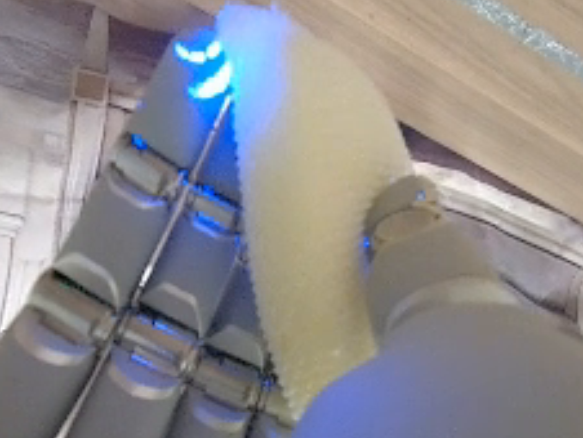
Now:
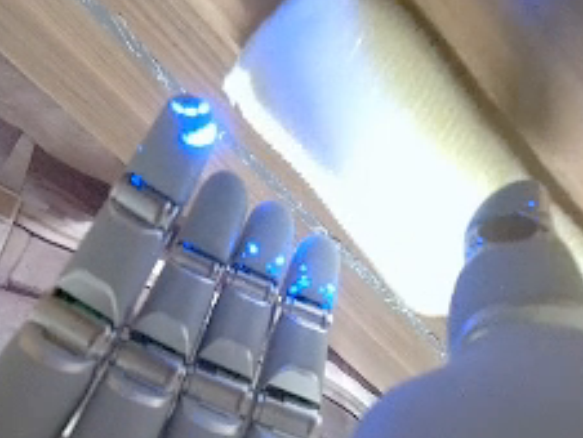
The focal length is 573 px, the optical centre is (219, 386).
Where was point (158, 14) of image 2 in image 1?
out of view
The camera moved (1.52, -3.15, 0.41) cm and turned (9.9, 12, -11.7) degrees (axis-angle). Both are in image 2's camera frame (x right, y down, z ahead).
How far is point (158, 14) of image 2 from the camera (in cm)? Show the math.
In image 1: out of view, so can't triangulate
Depth by eye ≈ 21.4 cm
